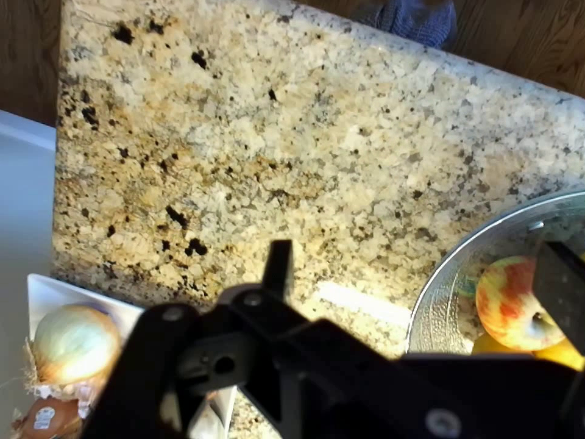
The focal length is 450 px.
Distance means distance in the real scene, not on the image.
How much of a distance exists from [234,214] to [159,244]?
105mm

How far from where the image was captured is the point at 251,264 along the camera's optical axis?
509 millimetres

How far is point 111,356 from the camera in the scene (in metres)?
0.538

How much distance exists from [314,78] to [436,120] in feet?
0.387

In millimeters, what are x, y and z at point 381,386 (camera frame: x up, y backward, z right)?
(-29, -76, 15)

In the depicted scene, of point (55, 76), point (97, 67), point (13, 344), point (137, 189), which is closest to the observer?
point (97, 67)

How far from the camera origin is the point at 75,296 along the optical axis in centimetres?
55.7

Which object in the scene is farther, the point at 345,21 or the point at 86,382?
the point at 86,382

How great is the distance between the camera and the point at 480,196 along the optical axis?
412 mm

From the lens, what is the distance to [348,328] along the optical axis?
19.95 inches

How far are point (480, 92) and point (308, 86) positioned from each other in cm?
15.5

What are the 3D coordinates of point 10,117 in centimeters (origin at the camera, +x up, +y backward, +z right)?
(35.2, -164.7, -96.9)

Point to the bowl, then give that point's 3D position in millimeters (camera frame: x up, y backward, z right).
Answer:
(436,311), at (-85, -402, 133)

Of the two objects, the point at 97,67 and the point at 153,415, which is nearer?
the point at 153,415

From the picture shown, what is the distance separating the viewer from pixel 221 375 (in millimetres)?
117

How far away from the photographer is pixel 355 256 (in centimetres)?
47.0

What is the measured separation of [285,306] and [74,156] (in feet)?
1.566

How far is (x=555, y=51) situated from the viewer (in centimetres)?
115.9
